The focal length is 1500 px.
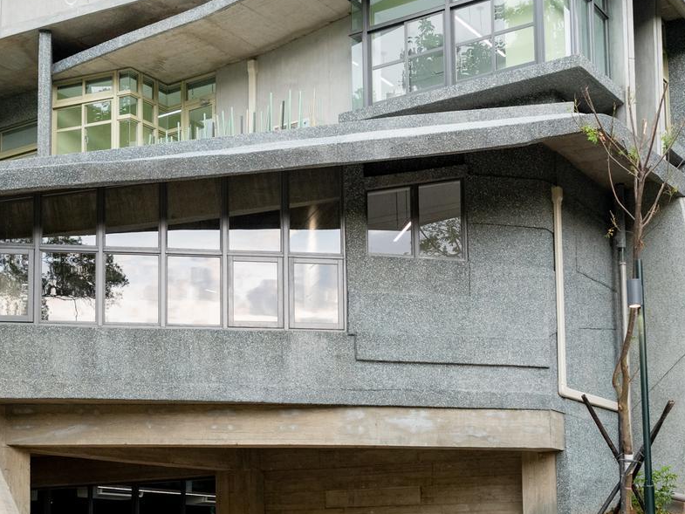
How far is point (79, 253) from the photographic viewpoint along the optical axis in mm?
20202

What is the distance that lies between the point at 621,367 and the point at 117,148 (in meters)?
8.23

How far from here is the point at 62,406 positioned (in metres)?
19.9

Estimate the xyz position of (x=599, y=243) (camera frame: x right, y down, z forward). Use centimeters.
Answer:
(387, -22, 2261)

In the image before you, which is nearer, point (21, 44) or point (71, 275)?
point (71, 275)

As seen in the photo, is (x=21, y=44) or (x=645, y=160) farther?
(x=21, y=44)

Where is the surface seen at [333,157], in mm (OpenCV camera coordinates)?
(-114, -1296, 19412)

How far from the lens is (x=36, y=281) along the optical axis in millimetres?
20042

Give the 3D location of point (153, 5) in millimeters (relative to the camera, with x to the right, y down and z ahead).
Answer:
(-3181, -4220, 24881)

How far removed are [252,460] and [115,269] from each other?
432 centimetres

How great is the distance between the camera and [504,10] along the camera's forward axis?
21.5 meters

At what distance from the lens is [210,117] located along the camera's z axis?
25.7m

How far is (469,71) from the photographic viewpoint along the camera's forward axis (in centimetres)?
2174

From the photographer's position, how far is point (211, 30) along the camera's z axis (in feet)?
79.2

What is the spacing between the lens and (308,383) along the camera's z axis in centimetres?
1997

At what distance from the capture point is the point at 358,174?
20.7 metres

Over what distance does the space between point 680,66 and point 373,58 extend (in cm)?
675

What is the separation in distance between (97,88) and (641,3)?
9413mm

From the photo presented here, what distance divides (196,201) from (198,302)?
1421 millimetres

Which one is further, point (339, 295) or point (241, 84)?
point (241, 84)

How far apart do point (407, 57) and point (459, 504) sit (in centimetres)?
662
